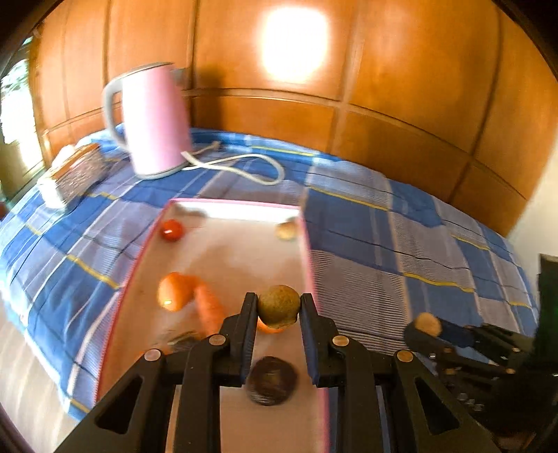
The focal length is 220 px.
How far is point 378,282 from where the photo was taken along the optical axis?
0.259 metres

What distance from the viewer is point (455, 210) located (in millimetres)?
424

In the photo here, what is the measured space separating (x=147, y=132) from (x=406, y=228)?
525mm

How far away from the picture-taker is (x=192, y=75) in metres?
0.395

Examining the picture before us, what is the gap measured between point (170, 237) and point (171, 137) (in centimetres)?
23.6

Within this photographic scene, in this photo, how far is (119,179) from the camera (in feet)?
1.240

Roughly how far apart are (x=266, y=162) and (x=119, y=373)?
452 millimetres

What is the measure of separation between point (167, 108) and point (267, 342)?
1.370 feet

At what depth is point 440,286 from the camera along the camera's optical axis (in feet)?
0.856

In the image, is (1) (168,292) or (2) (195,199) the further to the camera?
(2) (195,199)

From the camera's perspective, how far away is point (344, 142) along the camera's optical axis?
46.2cm

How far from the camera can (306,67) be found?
1.158 feet

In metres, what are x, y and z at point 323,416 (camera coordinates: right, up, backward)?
(0.035, -0.132, -0.120)

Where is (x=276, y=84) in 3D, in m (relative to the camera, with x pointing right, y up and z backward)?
(-0.002, 0.365, -0.395)

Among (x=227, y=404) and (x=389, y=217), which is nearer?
(x=227, y=404)

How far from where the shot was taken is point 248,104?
1.437 feet

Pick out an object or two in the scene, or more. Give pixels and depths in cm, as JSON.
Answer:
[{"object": "carrot", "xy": [209, 308], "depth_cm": 17.7}, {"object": "tomato", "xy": [172, 230], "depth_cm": 24.8}, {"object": "pink kettle", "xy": [152, 118], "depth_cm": 30.1}, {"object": "wooden wall", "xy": [384, 87], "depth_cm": 34.1}, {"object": "orange", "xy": [174, 291], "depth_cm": 17.8}, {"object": "small brownish round fruit", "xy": [279, 306], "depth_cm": 10.9}]

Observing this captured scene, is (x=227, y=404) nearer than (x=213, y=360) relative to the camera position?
No
